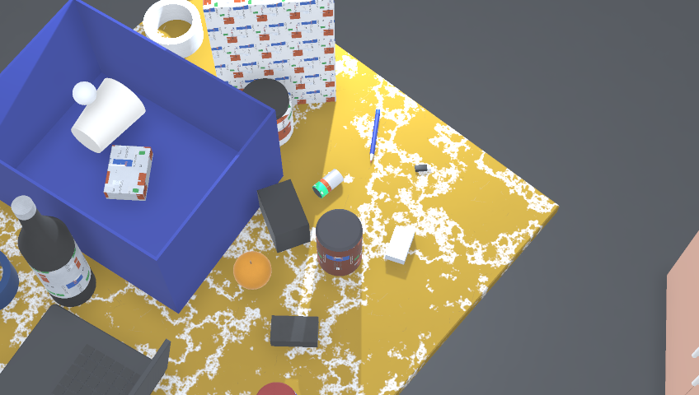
**What's the depth of the surface at 110,167 in this frame? Round it.**
about 1.8 meters

**Distance from the block at 294,331 to the ball at 84,93? Round it.**
about 0.5 meters

**How far does the block at 294,331 lie from the point of view of this shot? Round it.**
about 1.7 meters

